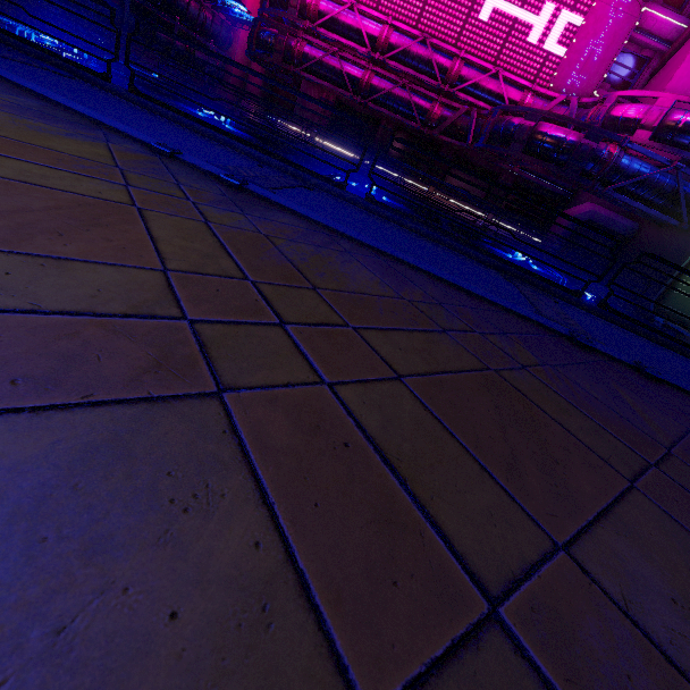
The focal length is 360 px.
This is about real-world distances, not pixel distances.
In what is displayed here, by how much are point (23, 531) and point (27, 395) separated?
384 mm

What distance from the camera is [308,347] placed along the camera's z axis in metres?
1.67

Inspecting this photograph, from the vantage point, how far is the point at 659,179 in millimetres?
16705

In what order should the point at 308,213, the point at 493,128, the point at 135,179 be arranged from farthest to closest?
1. the point at 493,128
2. the point at 308,213
3. the point at 135,179

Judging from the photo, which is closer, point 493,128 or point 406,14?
point 493,128

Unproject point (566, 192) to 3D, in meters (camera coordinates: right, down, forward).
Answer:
(16.53, -11.36, 27.10)

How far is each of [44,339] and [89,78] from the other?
359 inches

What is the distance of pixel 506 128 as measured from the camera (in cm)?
1896

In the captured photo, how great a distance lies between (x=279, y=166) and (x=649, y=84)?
29.5 metres

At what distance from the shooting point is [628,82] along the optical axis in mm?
24630

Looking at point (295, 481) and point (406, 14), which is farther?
point (406, 14)

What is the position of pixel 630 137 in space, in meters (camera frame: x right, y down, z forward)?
(14.01, -10.16, 17.86)

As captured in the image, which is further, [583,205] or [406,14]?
[406,14]

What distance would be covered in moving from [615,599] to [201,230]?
267 centimetres

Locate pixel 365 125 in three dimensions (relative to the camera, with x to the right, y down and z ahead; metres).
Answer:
(0.40, -4.15, 6.85)

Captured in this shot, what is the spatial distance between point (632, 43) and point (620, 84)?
2187 millimetres

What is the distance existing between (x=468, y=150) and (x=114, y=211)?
2855 cm

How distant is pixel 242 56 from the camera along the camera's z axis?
35149 millimetres

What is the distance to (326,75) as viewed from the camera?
2467 centimetres

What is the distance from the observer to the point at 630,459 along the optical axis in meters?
2.02

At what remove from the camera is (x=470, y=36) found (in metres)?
23.5

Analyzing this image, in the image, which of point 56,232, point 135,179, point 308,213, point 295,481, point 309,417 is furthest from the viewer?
point 308,213

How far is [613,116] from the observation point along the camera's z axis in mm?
18849
